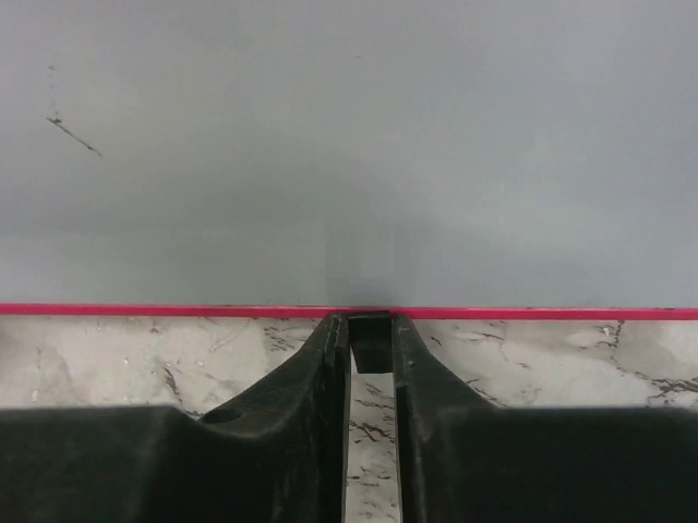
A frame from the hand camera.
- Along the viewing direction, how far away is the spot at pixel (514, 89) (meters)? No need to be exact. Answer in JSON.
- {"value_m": 0.13}
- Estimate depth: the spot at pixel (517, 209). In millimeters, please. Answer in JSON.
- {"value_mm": 143}
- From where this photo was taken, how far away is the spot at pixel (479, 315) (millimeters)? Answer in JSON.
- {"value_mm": 167}
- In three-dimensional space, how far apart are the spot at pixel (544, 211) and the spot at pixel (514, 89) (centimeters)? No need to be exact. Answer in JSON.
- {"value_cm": 4}
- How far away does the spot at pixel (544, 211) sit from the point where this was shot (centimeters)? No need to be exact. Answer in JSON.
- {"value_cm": 14}
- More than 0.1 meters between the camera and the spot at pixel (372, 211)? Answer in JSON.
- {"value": true}
